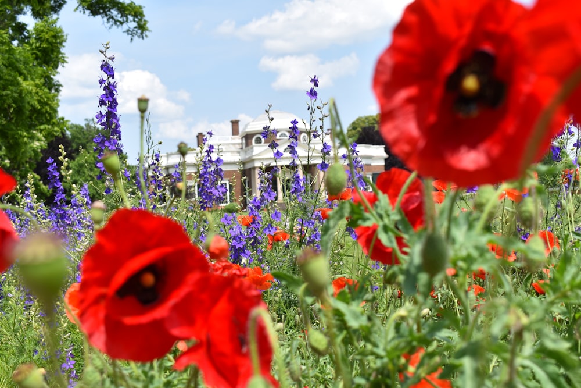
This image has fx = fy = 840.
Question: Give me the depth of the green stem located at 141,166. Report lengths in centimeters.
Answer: 101.4

